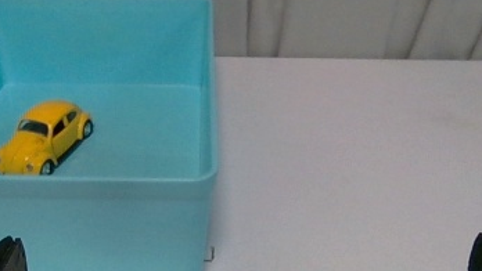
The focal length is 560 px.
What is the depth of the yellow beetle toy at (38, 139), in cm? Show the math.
Physical size ≈ 4.6 cm
Opposite edges: (20, 122), (60, 160)
Size in pixels = √((60 - 20)² + (160 - 122)²) = 55 px
Distance from the camera = focal length × physical size / size in pixels = 560 × 4.6 / 55 = 46.8 cm
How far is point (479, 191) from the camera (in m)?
0.489
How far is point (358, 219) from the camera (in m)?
0.449
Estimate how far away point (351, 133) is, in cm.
56.8
